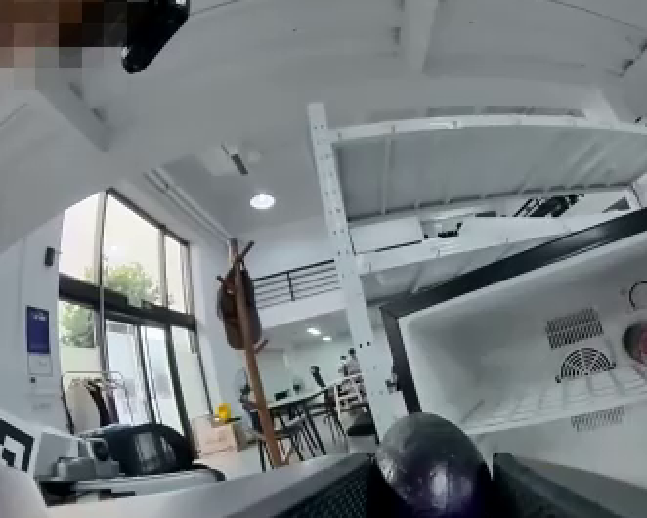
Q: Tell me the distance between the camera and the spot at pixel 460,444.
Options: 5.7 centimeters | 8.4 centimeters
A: 8.4 centimeters
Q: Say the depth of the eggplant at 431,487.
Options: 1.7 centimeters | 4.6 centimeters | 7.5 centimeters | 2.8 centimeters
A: 7.5 centimeters
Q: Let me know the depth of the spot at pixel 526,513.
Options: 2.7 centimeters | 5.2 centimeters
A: 5.2 centimeters
